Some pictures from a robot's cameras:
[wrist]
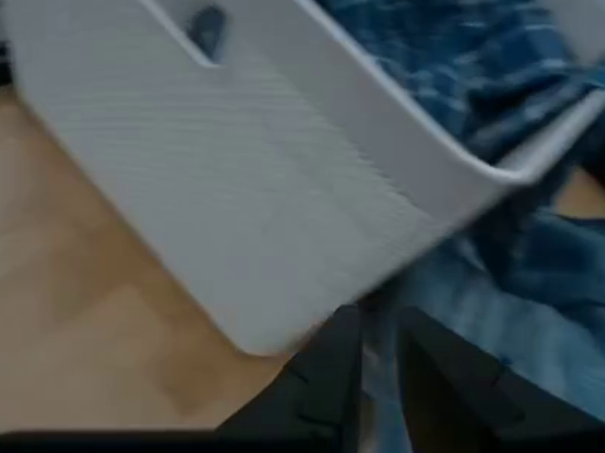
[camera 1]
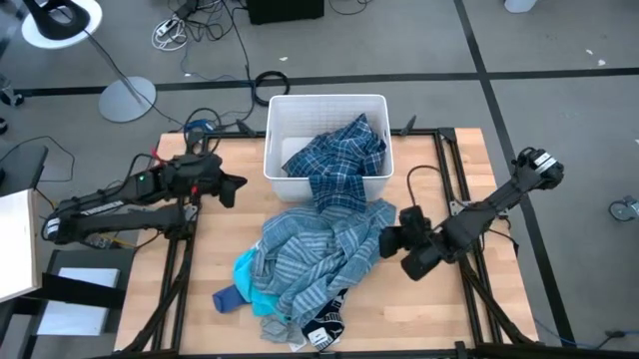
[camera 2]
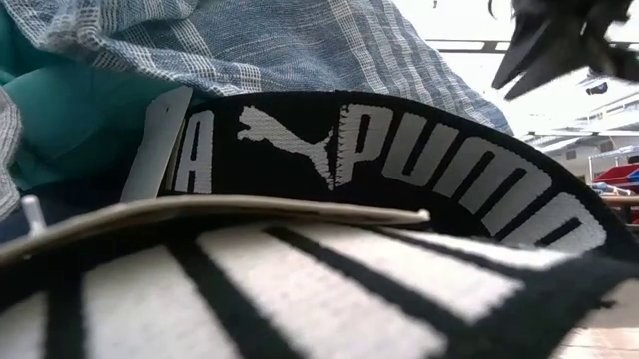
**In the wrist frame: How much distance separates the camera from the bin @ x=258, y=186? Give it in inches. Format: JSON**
{"value_in": 8.7}

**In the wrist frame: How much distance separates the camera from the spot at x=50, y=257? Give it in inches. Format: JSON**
{"value_in": 11.8}

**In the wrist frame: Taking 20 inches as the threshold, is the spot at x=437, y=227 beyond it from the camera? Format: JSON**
{"value": false}

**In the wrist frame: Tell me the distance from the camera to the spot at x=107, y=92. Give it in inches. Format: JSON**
{"value_in": 10.2}

